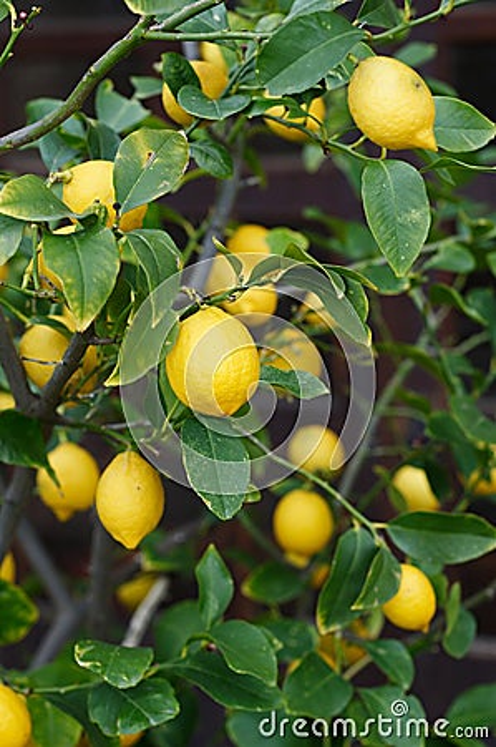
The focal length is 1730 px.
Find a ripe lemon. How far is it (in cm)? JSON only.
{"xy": [213, 362], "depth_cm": 112.2}
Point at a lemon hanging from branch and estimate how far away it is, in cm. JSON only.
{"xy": [392, 105], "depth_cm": 115.4}
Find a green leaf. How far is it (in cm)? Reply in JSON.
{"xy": [397, 211], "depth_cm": 116.0}
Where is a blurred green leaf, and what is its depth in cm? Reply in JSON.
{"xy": [213, 586], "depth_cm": 145.6}
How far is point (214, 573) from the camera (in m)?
1.463
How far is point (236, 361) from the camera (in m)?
1.138
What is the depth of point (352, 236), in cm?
183.3
